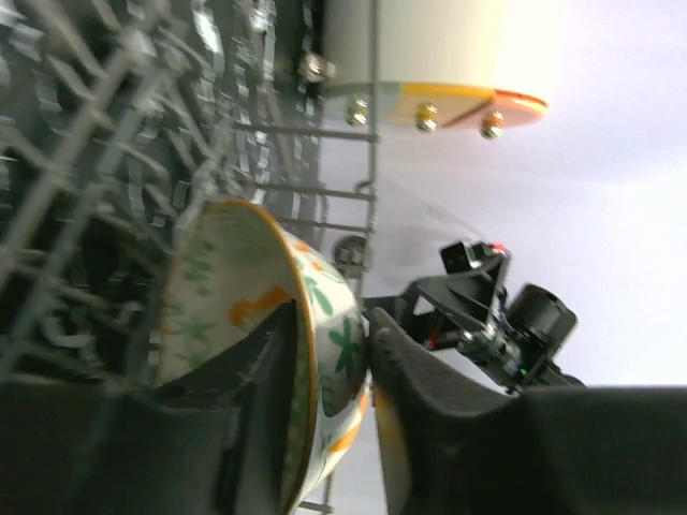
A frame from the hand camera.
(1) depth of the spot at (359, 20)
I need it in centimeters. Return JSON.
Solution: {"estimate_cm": 37.2}
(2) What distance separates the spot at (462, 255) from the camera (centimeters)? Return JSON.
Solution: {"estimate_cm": 52.5}
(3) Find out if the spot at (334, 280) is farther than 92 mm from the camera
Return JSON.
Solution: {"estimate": true}
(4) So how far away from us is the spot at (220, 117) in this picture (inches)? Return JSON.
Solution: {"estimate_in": 9.8}
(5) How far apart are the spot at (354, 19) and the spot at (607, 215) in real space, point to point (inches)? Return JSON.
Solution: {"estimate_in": 17.1}
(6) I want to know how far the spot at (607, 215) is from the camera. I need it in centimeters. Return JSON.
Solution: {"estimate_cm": 57.1}
